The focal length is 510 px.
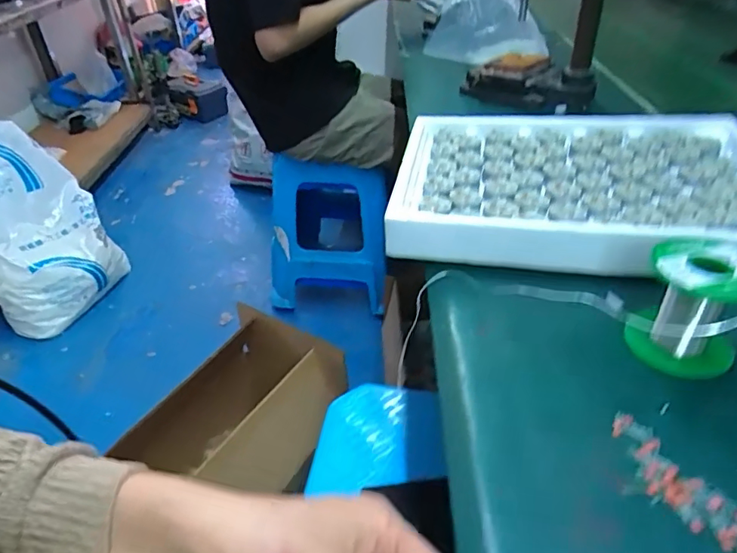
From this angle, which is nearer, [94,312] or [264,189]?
[94,312]

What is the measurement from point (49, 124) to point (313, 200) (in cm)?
156.0

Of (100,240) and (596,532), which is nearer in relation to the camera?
(596,532)

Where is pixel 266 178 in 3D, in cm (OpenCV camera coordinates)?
(-42.4, -40.7, 211.1)

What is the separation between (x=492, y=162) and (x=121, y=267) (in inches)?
61.28

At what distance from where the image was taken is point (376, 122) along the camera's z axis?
3.959 ft

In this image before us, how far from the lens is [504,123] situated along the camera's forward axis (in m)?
0.628

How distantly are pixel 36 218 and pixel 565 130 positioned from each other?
148.1 cm

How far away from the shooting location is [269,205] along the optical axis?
2.165 meters

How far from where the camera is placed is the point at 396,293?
57.04 inches

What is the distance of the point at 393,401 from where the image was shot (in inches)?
26.46

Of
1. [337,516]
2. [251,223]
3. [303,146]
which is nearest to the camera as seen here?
[337,516]

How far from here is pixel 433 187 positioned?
1.717ft

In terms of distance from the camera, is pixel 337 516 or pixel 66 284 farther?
pixel 66 284

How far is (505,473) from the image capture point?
0.317 metres

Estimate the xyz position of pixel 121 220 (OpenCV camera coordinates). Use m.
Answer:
(-0.998, -0.228, 2.017)

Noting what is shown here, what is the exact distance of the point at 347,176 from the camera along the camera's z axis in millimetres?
1285

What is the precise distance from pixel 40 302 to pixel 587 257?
149.9 cm

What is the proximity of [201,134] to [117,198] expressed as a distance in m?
0.729

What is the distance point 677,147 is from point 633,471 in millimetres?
380

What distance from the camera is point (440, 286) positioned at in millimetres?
458

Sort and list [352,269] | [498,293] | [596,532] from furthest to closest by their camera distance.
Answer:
1. [352,269]
2. [498,293]
3. [596,532]

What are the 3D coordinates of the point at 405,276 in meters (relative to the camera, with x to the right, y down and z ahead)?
(0.100, 0.000, 1.411)
